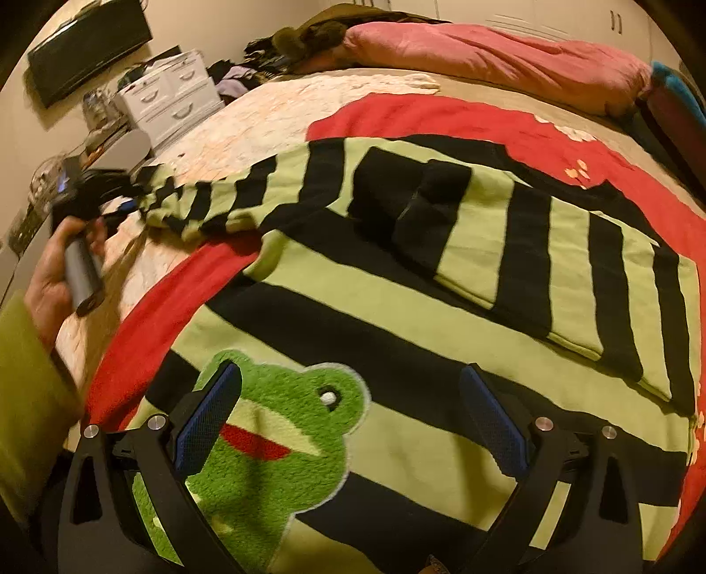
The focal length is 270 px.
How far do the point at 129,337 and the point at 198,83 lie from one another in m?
1.61

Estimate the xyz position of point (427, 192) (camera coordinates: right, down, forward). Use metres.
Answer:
(0.059, -0.074, 0.191)

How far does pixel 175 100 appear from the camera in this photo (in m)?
0.95

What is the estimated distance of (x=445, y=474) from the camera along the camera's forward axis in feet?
0.35

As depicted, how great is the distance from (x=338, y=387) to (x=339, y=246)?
0.10m

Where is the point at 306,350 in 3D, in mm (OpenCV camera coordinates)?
(-27, 36, 158)

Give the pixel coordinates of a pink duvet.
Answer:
[485,49]

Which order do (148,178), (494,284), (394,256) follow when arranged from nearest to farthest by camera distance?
1. (494,284)
2. (394,256)
3. (148,178)

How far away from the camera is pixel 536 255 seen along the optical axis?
0.17 m

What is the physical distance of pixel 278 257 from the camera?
7.77 inches

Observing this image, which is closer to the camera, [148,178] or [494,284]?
[494,284]

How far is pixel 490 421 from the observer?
0.08 meters

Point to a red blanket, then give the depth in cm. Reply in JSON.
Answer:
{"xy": [441, 120], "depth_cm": 29.7}

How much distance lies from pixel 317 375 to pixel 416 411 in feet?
0.19

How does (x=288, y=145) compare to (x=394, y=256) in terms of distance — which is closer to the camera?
(x=394, y=256)

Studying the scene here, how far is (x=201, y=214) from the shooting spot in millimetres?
281

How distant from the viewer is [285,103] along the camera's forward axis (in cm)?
50.0

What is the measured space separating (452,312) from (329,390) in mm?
88

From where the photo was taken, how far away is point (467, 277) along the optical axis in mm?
168
